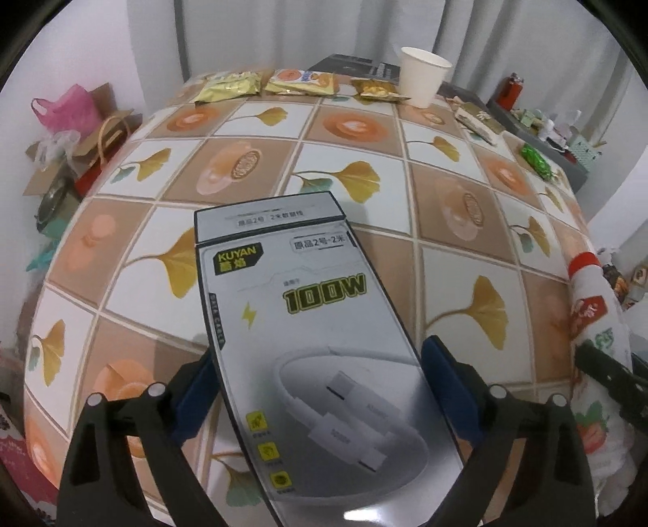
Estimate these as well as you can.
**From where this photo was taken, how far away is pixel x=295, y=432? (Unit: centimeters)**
6.9 centimetres

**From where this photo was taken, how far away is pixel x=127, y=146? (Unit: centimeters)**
20.1 centimetres

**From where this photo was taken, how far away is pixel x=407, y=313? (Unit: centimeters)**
13.4 centimetres

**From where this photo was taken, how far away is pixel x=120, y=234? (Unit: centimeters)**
14.1 centimetres

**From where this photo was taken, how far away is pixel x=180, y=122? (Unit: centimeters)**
22.4 centimetres

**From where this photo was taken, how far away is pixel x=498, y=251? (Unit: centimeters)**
16.5 centimetres

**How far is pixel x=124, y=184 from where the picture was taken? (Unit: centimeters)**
16.8 centimetres

